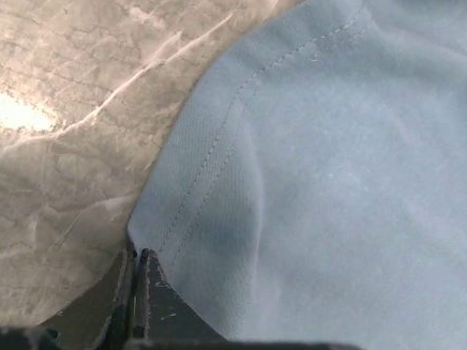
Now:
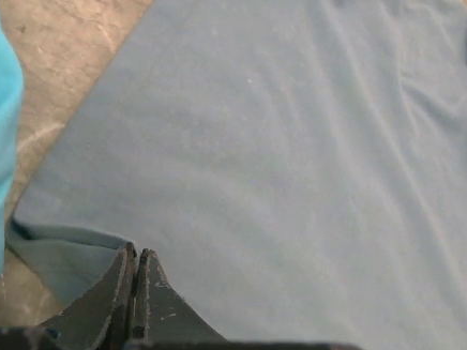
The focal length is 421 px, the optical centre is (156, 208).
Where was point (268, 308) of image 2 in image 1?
out of view
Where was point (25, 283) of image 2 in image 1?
out of view
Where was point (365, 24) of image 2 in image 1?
out of view
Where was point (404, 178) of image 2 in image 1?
out of view
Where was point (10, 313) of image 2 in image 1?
out of view
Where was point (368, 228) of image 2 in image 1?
out of view
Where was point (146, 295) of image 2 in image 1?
on the gripper
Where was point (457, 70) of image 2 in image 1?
out of view
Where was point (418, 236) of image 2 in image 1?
out of view
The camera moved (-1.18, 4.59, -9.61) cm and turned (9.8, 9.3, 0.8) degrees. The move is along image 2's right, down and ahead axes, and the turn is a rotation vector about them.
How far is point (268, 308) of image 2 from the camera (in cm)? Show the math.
Same point in image 1: out of view, so can't triangulate
Depth ≈ 28.7 cm
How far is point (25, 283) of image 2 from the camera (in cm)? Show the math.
Same point in image 1: out of view, so can't triangulate
Depth ≈ 21.7 cm
